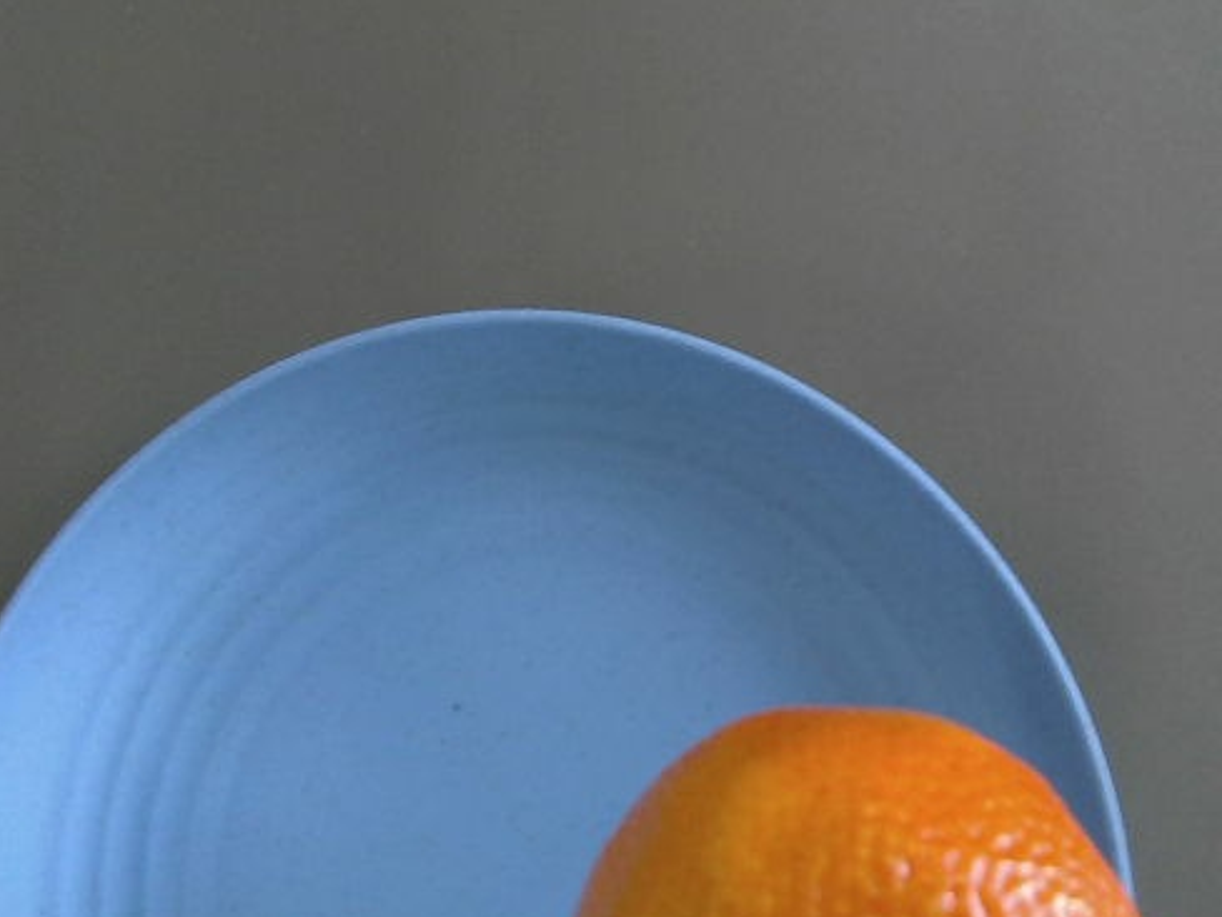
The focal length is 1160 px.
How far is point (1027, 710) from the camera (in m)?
0.21
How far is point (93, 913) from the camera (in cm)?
22.6
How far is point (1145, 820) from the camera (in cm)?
23.0
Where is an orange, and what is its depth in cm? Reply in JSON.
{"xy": [837, 868], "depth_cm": 11.7}
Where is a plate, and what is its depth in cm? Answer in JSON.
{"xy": [309, 725], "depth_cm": 23.9}
